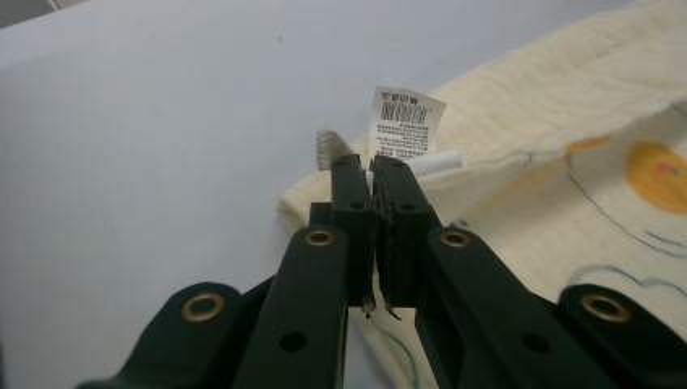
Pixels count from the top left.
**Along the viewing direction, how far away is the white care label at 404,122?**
15.3 cm.

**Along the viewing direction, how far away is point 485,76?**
19.4 cm.

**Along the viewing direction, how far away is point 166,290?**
14.0 cm.

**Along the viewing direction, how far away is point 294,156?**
17.5 cm.

